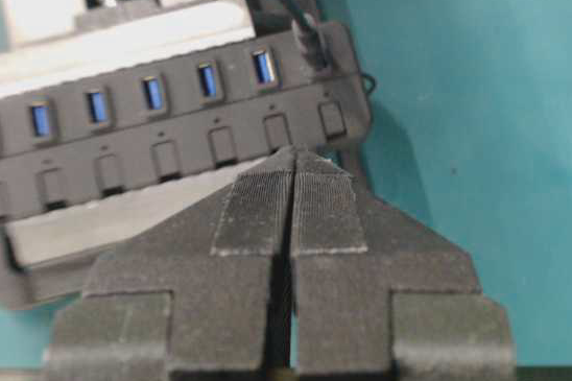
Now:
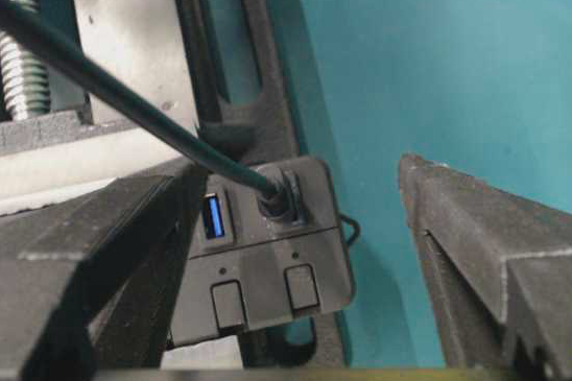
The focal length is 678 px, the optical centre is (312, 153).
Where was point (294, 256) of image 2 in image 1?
[326, 95]
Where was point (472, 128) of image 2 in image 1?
[466, 12]
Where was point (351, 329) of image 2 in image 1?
[372, 173]
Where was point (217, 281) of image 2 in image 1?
[268, 114]
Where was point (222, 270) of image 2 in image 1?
[271, 107]
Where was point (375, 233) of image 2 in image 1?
[389, 98]
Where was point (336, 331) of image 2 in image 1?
[361, 171]
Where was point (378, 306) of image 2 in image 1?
[394, 155]
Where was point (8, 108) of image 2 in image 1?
out of view
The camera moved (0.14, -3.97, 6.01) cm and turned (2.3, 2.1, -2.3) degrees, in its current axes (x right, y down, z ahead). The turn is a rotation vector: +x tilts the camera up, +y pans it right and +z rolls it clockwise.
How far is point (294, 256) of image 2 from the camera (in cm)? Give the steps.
In image 1: (326, 95)
Lens distortion: small
Corrected for the turn = (326, 95) rotated by (-2.3, -2.1, 2.3) degrees = (303, 122)
Parallax in y = 122 − 256 = -134 px
Pixels from centre = 122 − 153 = -31 px
Depth = (focal length × move down − pixels from centre × move ahead) / parallax = (678 × (-3.97) − (-31) × 6.01) / (-134) = (-2691.66 − (-186.31)) / (-134) = -2505.35 / (-134) = 18.7 cm
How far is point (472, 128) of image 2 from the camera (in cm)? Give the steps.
In image 1: (466, 12)
Lens distortion: small
Corrected for the turn = (466, 12) rotated by (-2.3, -2.1, 2.3) degrees = (444, 47)
Parallax in y = 47 − 128 = -81 px
Pixels from centre = 47 − 153 = -106 px
Depth = (focal length × move down − pixels from centre × move ahead) / parallax = (678 × (-3.97) − (-106) × 6.01) / (-81) = (-2691.66 − (-637.06)) / (-81) = -2054.6 / (-81) = 25.4 cm
